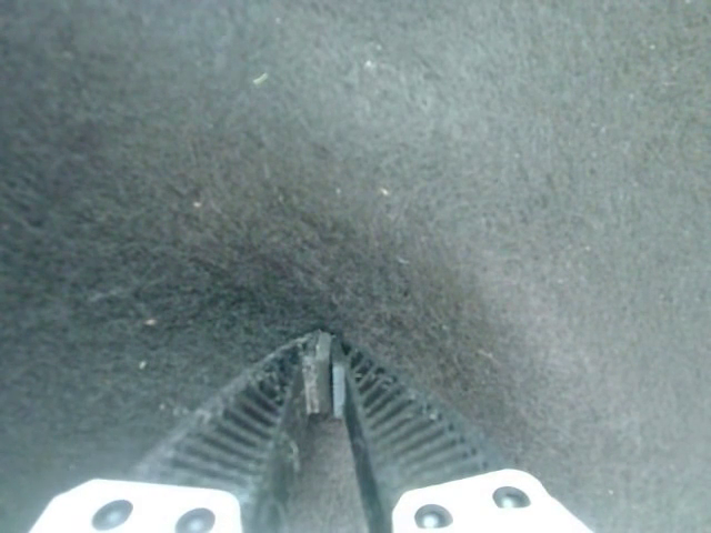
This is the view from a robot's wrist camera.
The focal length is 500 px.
Pixel (414,434) — depth?
Answer:
95 millimeters
Range to pixel (383,400)?
Answer:
104 millimeters
Can you tell me which is farther away, pixel (7,442) or pixel (82,494)?
Answer:
pixel (7,442)
Tell me the distance from the viewpoint to pixel (214,494).
Answer:
75 millimeters
Tell me the distance between the camera and pixel (184,439).
Answer:
91 millimeters
